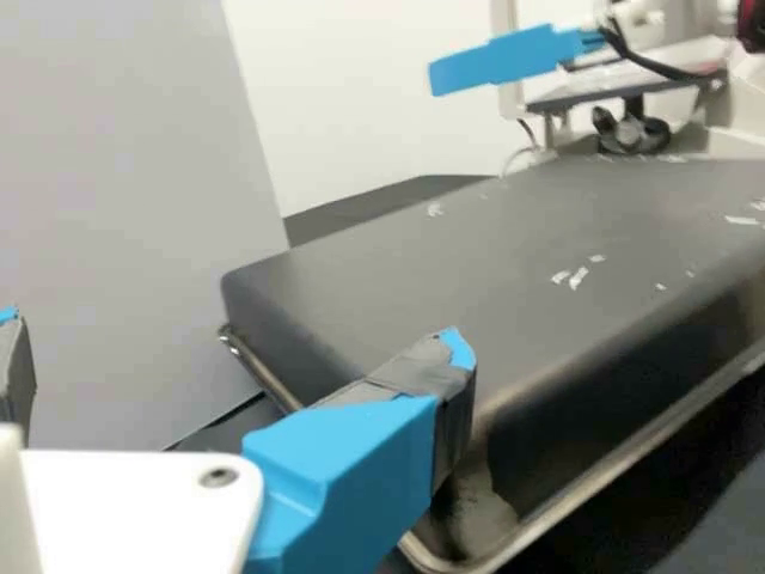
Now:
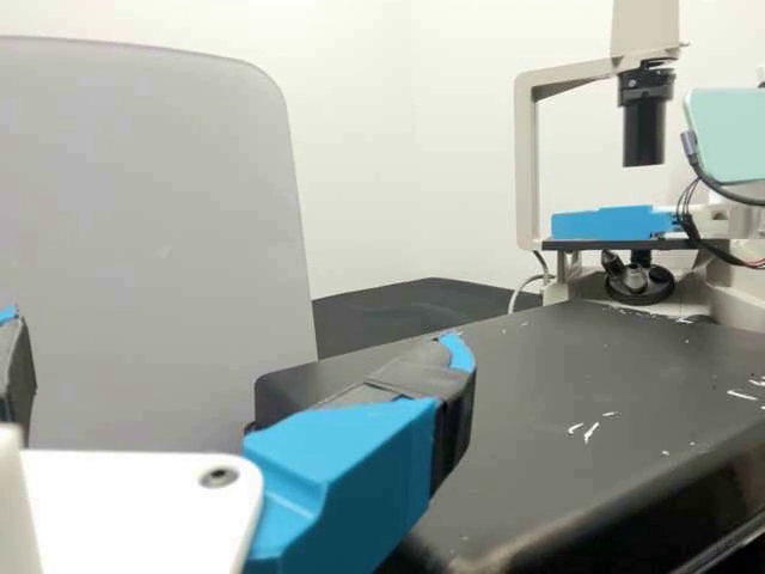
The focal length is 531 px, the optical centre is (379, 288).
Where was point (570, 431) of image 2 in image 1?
[555, 280]
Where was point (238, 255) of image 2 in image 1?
[179, 144]
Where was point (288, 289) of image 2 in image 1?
[245, 180]
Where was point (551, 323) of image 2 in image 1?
[534, 181]
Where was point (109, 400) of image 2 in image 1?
[67, 315]
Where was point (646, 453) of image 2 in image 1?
[637, 290]
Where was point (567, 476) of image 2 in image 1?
[552, 323]
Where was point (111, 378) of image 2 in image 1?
[64, 293]
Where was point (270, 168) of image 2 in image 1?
[198, 36]
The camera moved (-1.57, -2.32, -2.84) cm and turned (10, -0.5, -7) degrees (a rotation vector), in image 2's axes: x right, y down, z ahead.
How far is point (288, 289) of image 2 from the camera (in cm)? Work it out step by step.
Match in image 1: (245, 180)
Lens distortion: small
Without the rotation = (245, 180) rotated by (-10, 0.5, 7) degrees = (261, 259)
Shift in y = 259 - 289 = -30 px
Pixels from centre = 259 - 288 = -29 px
Depth = (focal length × move down - pixels from centre × move ahead) / shift = (531 × (-2.32) - (-29) × (-2.84)) / (-30) = (-1231.92 - 82.36) / (-30) = -1314.28 / (-30) = 43.8 cm
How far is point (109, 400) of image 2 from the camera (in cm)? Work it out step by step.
Match in image 1: (67, 315)
Lens distortion: small
Without the rotation = (67, 315) rotated by (-10, 0.5, 7) degrees = (61, 370)
Shift in x = 61 - 109 = -48 px
Pixels from centre = 61 - 379 = -318 px
Depth = (focal length × move right - pixels from centre × move ahead) / shift = (531 × (-1.57) - (-318) × (-2.84)) / (-48) = (-833.67 - 903.12) / (-48) = -1736.79 / (-48) = 36.2 cm
